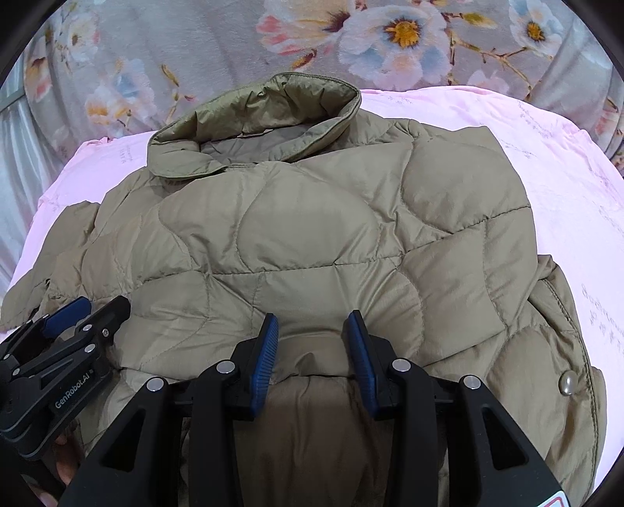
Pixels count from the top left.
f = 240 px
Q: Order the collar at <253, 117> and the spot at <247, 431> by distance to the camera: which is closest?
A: spot at <247, 431>
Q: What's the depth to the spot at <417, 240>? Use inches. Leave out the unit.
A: 4.7
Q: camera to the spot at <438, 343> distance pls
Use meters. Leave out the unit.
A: 0.086
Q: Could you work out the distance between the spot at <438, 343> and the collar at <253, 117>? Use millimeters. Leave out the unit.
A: 290
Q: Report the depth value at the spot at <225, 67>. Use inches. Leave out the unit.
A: 12.9
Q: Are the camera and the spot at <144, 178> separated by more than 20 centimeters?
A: yes
